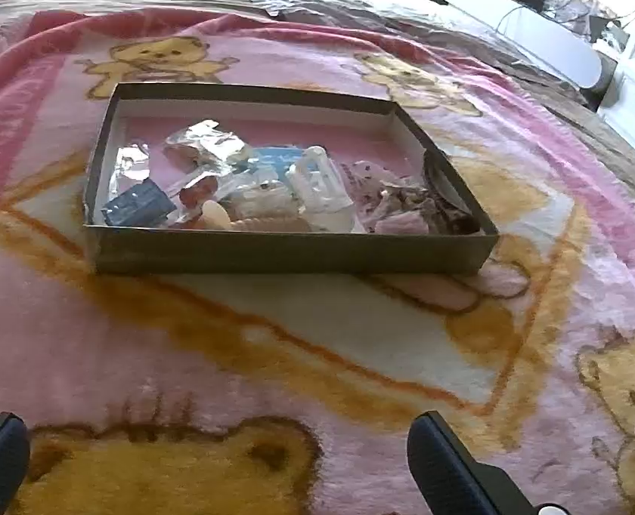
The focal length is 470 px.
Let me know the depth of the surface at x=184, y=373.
Depth: 23.5cm.
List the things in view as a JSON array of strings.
["shallow open box", "clear plastic packets", "small dark blue item", "pink and brown bundled material", "pink blanket with teddy bears", "white object in the background", "dark gripper fingers"]
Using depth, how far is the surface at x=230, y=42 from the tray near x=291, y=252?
About 48.2cm apart.
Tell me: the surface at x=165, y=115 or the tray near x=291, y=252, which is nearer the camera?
The tray near x=291, y=252 is closest.
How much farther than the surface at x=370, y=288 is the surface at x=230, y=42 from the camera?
It's 32.2cm deeper.
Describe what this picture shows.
A shallow open box holding clear plastic packets and other small items sits on a pink fuzzy blanket with a teddy bear pattern, with dark gripper fingers at the bottom edge.
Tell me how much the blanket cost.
I can't tell the blanket's price from a photo.
